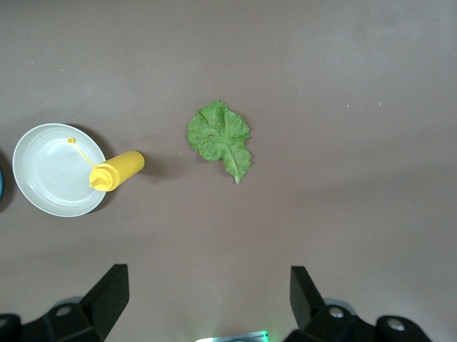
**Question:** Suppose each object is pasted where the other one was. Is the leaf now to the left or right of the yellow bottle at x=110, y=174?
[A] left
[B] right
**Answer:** [A]

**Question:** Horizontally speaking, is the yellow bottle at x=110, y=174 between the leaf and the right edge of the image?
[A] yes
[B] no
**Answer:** [B]

